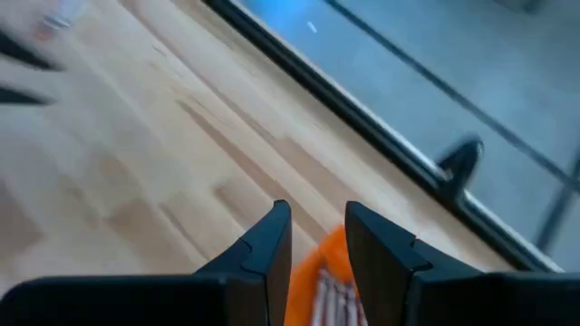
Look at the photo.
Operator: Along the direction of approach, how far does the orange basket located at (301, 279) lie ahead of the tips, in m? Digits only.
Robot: 0.121
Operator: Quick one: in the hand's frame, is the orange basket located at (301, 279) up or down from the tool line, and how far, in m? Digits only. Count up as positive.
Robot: -0.142
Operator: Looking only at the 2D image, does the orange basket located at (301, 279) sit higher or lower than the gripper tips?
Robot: lower
